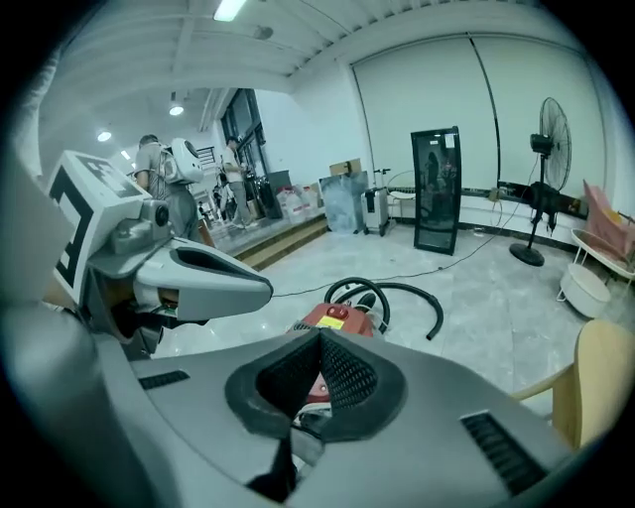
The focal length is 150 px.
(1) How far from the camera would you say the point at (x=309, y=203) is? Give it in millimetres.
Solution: 2603 millimetres
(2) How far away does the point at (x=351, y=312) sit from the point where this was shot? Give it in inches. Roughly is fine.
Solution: 15 inches
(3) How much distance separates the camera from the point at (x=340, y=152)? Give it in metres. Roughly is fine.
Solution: 2.15 metres
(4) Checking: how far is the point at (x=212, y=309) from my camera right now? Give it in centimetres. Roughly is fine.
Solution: 9 centimetres
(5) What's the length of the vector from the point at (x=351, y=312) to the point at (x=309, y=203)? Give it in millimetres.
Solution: 2489 millimetres
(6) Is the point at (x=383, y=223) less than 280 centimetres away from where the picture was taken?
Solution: yes
